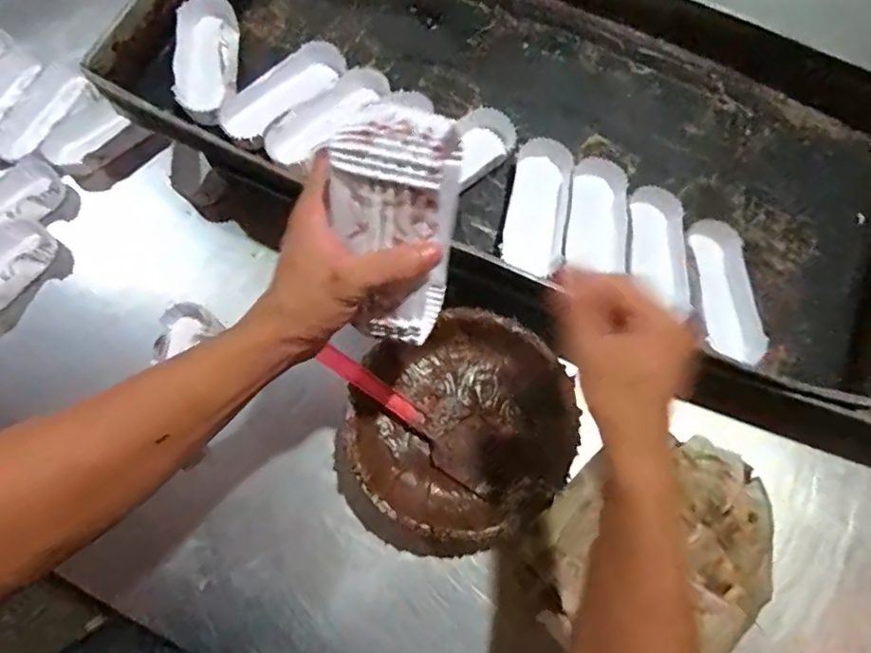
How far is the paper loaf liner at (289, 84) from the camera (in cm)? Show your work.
Endpoints: (224, 132), (339, 50)
Real size ≈ 14.8 cm
Size in the image = √((339 - 224)² + (132 - 50)²) = 141 px
Focal length ≈ 550 px
Distance = focal length × real size / size in the image = 550 × 14.8 / 141 = 57.7 cm
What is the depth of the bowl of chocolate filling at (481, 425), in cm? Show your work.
Endpoints: (459, 307), (459, 556)
Real size ≈ 23.2 cm
Size in the image = 556 - 307 = 249 px
Distance = focal length × real size / size in the image = 550 × 23.2 / 249 = 51.2 cm
